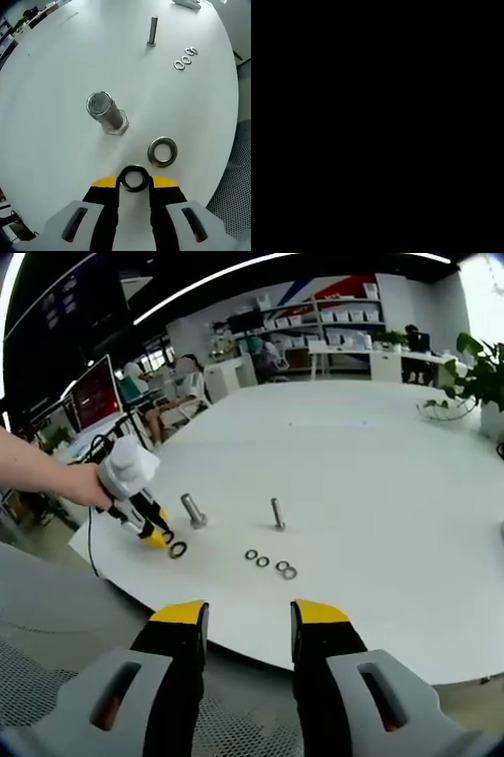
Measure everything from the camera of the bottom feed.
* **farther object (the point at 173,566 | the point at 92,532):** the point at 92,532
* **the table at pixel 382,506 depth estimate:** 32.9 centimeters
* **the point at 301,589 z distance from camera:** 26.7 centimeters
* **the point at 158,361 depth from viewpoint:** 453.6 centimeters
